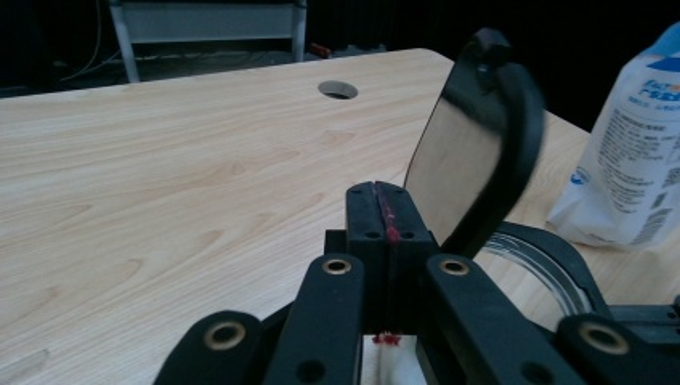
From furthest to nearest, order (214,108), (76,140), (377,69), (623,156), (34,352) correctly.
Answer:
(377,69) → (214,108) → (76,140) → (623,156) → (34,352)

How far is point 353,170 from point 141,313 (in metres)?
0.192

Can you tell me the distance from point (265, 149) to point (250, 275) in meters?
0.133

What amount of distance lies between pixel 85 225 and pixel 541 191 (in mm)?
373

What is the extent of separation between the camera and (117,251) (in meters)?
0.214

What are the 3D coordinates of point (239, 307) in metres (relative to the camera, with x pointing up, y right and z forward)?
(-0.066, -0.058, 0.200)

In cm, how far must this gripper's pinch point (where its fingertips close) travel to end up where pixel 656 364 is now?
7.5

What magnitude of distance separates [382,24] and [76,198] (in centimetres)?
143.0

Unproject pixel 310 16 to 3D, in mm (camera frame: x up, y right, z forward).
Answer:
(810, -138, 1595)

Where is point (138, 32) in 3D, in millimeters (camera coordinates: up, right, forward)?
(615, -774, 1326)

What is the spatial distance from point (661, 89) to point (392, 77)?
313 millimetres

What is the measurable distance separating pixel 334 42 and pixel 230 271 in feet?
5.518

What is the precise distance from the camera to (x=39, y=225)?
22.0 cm

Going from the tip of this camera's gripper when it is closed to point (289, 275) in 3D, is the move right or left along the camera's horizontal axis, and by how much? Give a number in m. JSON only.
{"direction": "left", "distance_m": 0.042}

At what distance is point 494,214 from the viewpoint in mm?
86

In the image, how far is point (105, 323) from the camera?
0.182 metres

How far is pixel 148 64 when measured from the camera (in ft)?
4.724

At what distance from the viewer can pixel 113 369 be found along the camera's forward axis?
0.166m

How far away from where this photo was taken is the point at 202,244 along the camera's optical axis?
22.8 cm

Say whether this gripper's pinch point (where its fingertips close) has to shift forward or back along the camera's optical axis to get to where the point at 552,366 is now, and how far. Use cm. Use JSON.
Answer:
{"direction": "back", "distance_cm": 6.6}

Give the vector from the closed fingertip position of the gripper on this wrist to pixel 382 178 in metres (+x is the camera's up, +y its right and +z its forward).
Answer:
(0.020, 0.028, 0.195)

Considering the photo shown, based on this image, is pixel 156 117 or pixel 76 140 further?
pixel 156 117

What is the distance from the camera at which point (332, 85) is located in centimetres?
43.1

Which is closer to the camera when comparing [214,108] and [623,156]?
[623,156]

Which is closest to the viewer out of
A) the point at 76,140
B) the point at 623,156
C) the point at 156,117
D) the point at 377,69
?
the point at 623,156

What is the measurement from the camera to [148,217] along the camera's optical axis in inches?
9.34
